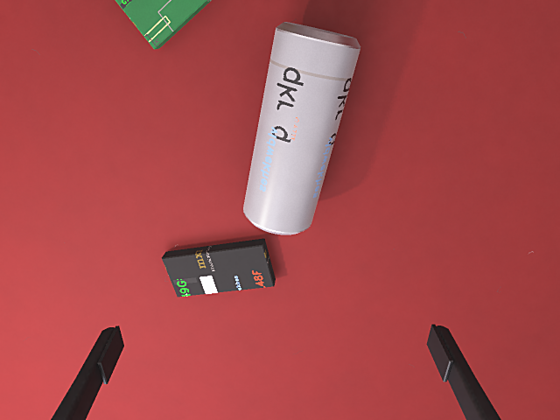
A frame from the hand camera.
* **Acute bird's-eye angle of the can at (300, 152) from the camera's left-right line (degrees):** 78 deg
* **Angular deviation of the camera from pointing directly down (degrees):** 27 deg
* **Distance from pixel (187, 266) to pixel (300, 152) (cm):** 16.2 centimetres
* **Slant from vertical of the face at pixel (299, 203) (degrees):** 60 deg
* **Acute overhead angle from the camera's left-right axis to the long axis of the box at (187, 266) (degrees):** 12 deg
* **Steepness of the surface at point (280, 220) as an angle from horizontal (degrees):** 6 deg
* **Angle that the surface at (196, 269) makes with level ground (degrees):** 0 deg
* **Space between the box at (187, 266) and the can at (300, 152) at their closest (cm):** 3.5 centimetres
